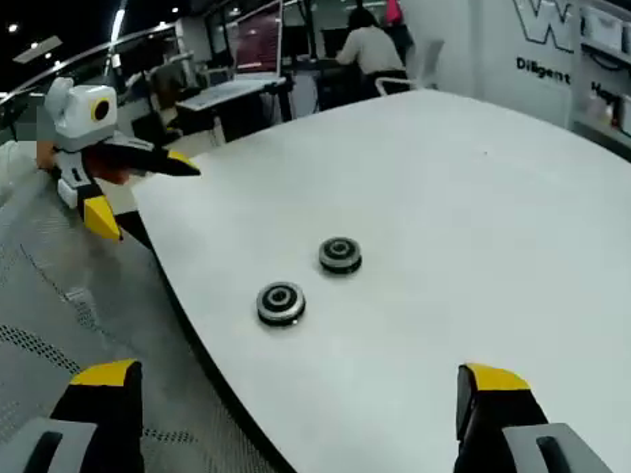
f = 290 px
the spot at (144, 27) camera range (mm) = 3147
distance from camera to the spot at (383, 212) (mm) = 369
Distance (the spot at (424, 382), the spot at (383, 212)) (mm) = 230
